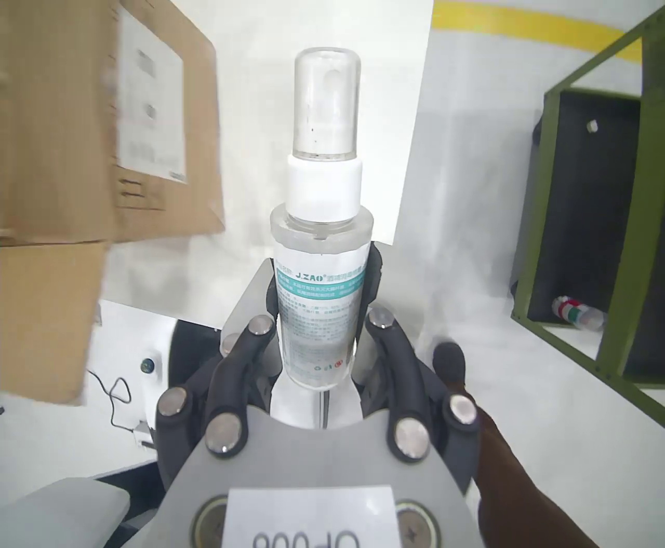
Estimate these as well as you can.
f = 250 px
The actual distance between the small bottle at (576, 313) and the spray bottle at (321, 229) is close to 87 cm.
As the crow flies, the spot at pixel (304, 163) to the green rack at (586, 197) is 95 cm.
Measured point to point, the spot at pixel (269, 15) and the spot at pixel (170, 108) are 18 cm apart.
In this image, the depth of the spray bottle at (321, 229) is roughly 8 cm.
